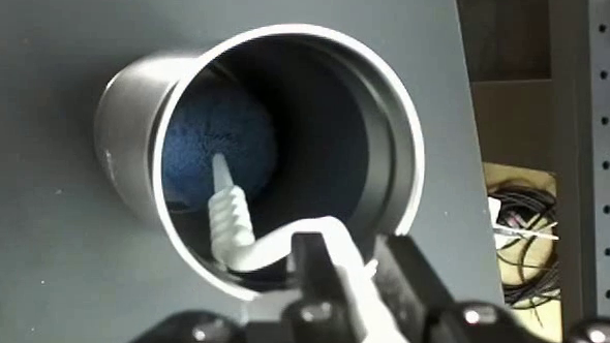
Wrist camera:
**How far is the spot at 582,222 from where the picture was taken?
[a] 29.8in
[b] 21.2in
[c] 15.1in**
[b]

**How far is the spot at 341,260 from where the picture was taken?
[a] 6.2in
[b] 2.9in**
[a]

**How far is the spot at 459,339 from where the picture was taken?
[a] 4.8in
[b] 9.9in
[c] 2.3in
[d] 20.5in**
[a]

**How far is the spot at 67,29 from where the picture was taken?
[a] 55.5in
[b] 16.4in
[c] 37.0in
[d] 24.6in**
[b]

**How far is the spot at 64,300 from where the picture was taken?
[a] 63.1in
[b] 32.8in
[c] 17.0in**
[c]

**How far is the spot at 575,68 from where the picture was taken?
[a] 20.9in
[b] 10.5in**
[a]

